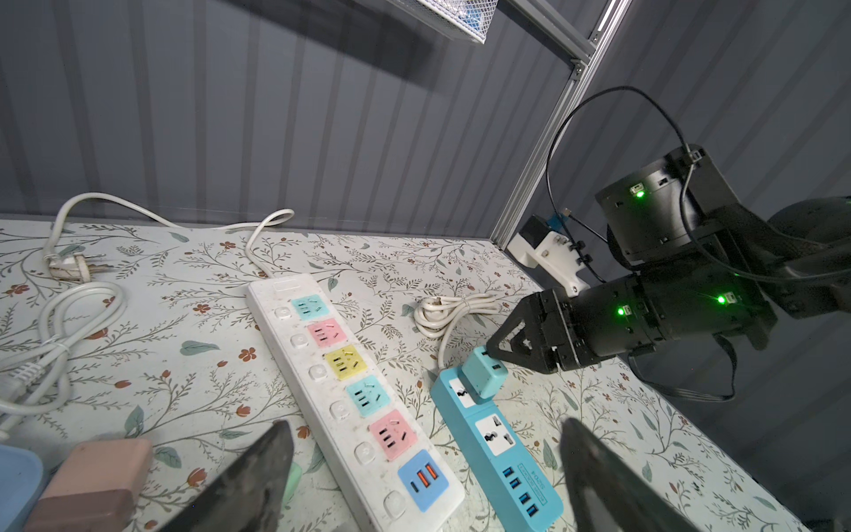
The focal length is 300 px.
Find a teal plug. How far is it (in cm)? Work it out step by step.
Location: (480, 375)
Edges: (471, 385), (496, 360)
Size in pixels = sqrt((496 - 471)^2 + (385 - 360)^2) = 35 px
Real size ≈ 3.8 cm
Distance = focal length * real size / size in pixels = 300 * 3.8 / 35 = 32.6 cm
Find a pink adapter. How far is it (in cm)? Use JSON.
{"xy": [92, 470], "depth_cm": 18.7}
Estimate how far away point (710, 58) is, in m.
0.53
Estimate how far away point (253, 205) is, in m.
0.51
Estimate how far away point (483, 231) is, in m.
0.86
